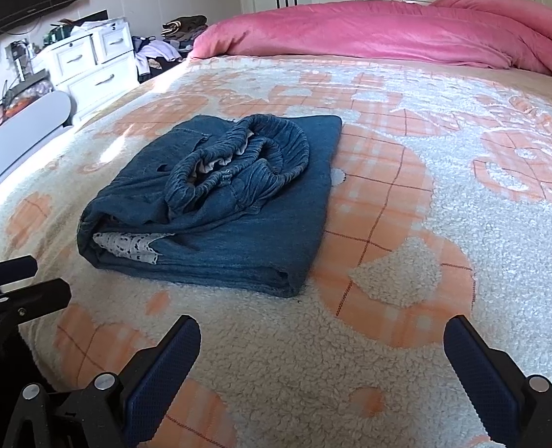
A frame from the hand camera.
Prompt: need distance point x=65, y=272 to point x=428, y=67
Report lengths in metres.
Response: Roughly 0.800 m

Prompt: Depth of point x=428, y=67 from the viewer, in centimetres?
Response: Roughly 60.1 cm

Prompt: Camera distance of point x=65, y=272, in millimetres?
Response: Roughly 230 mm

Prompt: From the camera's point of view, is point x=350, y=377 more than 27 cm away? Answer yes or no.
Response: No

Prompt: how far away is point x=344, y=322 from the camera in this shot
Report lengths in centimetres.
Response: Roughly 15.4 cm

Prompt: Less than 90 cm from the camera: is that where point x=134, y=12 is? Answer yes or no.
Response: No

